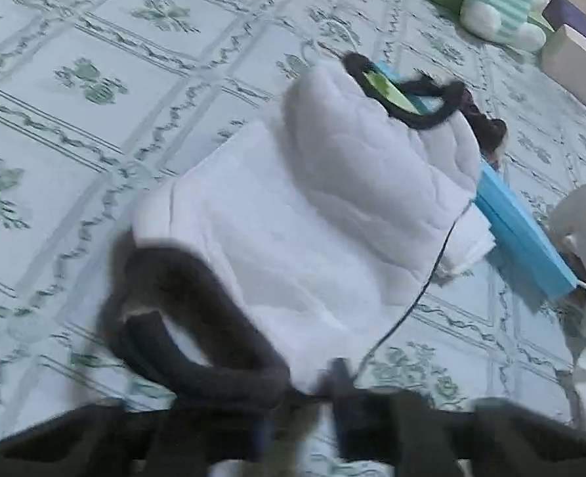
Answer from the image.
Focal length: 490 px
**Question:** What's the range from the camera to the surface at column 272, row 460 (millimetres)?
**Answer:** 159 millimetres

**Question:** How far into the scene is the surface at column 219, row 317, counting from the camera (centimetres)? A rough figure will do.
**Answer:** 16 centimetres

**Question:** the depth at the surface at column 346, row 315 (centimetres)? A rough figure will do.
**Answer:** 18 centimetres

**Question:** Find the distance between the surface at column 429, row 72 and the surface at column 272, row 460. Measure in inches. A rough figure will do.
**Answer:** 13 inches

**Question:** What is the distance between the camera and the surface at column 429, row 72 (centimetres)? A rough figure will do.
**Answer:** 38 centimetres

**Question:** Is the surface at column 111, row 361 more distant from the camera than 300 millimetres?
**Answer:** no

